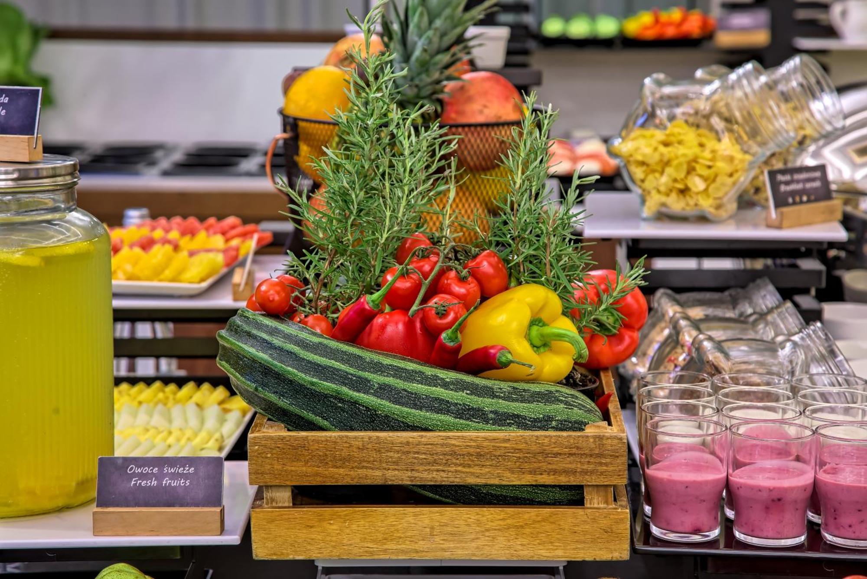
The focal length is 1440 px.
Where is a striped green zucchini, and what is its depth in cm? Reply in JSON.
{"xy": [388, 397], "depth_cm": 109.3}
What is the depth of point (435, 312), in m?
1.11
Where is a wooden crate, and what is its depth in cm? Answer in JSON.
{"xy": [440, 466], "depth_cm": 108.1}
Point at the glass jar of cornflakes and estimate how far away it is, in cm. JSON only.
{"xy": [716, 132], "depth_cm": 172.6}
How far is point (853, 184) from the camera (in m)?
2.06
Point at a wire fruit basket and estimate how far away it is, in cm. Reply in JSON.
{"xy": [466, 152], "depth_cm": 145.9}
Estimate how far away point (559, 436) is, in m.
1.08
